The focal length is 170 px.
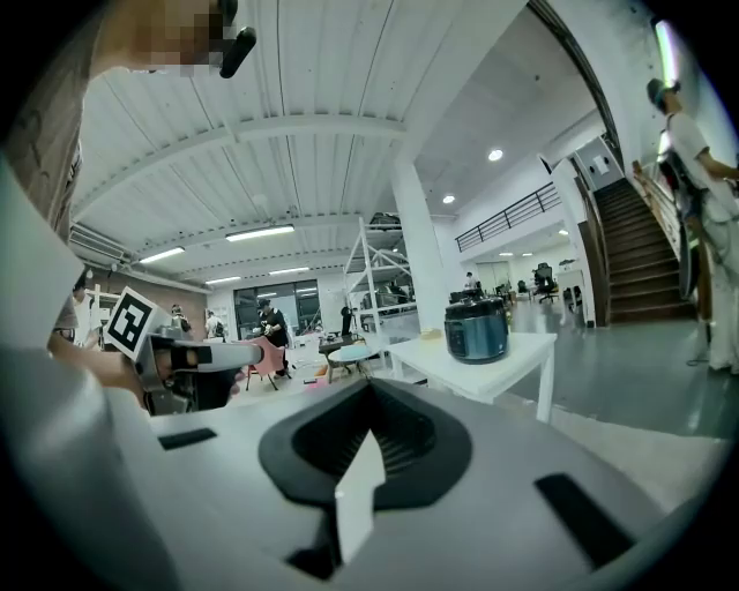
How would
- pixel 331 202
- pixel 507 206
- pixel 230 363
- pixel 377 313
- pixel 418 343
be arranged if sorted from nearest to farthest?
pixel 230 363 → pixel 418 343 → pixel 377 313 → pixel 331 202 → pixel 507 206

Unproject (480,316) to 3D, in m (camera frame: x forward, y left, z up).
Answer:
(0.554, -0.399, -0.088)

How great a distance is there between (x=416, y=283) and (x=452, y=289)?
242.15 inches

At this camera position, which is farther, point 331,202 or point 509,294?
point 509,294

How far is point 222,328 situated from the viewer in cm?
433.1

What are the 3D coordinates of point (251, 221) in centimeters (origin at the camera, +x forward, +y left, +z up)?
(268.9, 214.0, 129.8)

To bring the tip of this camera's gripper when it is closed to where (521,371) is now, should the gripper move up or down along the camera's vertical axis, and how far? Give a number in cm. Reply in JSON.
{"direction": "down", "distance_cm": 22.1}

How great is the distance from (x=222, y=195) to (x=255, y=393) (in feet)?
9.777

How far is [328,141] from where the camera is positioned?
1546 millimetres

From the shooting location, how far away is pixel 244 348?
0.160 meters

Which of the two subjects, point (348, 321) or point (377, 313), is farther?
point (348, 321)

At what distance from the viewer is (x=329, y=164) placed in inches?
75.02

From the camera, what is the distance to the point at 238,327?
4.856 meters

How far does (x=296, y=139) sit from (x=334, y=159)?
0.549 meters

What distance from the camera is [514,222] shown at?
498.6 cm

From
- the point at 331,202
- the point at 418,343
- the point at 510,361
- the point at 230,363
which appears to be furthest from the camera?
the point at 331,202

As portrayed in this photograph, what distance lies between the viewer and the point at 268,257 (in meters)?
4.679

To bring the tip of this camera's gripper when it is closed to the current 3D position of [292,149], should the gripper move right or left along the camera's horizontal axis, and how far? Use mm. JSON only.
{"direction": "left", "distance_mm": 848}

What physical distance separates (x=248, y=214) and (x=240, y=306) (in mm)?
3694

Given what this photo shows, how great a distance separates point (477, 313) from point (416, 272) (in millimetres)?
1181

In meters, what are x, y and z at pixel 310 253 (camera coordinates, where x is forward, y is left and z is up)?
(4.930, 1.733, 1.149)

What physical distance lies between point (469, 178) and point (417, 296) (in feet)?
23.261

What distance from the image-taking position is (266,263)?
468.6 centimetres

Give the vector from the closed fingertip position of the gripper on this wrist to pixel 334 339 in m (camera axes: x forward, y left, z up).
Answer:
(2.547, 0.534, -0.699)

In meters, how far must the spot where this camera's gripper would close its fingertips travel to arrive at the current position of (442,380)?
0.622

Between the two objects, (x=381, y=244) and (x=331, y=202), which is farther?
(x=331, y=202)

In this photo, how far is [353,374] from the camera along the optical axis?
8.626ft
